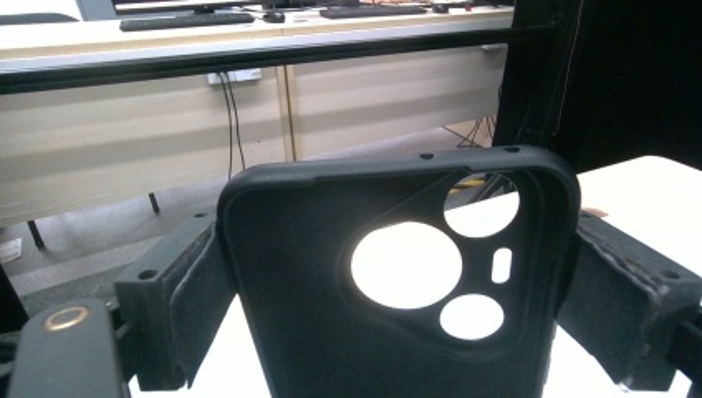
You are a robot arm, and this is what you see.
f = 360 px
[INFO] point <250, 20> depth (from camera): 1.26 m
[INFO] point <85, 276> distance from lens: 1.29 m
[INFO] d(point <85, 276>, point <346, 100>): 1.18 m
